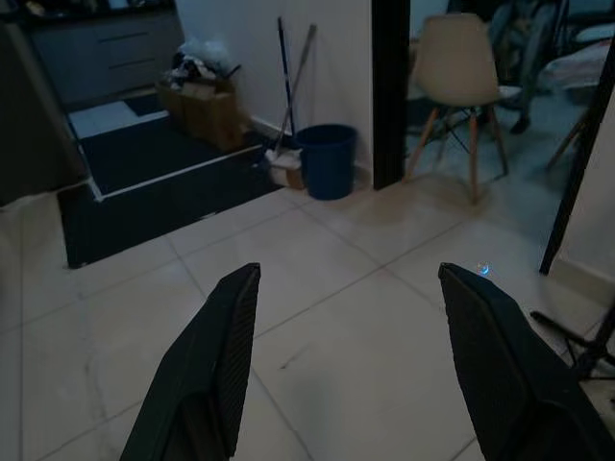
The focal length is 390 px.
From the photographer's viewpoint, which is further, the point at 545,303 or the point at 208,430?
the point at 545,303

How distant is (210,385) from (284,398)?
93.7cm

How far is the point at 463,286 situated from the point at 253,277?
5.2 centimetres

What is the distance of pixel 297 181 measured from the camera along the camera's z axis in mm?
1684

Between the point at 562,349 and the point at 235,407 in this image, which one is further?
the point at 562,349

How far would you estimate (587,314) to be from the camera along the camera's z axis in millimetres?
1029

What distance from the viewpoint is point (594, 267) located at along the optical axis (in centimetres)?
102.6

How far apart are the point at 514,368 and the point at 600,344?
1.061 m

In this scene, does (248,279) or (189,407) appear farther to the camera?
(248,279)

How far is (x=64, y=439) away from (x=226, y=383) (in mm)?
1106

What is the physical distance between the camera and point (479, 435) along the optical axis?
8.5 centimetres

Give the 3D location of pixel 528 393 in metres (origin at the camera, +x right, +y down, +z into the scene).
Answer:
(0.038, 0.028, 0.066)

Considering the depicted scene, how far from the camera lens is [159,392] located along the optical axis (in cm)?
6.9

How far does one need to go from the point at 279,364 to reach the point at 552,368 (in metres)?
0.993

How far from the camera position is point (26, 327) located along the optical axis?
1.225 m

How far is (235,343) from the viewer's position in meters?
0.081

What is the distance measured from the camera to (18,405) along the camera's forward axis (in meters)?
0.998

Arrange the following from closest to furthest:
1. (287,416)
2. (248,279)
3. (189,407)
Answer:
(189,407) < (248,279) < (287,416)

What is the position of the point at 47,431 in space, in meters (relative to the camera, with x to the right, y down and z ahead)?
(-0.626, 0.489, 0.929)

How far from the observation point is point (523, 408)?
0.222 feet

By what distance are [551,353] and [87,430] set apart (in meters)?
1.119

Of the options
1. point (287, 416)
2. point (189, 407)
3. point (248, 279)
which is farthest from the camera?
point (287, 416)

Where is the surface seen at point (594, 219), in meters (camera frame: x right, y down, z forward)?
(0.723, -0.020, 0.983)
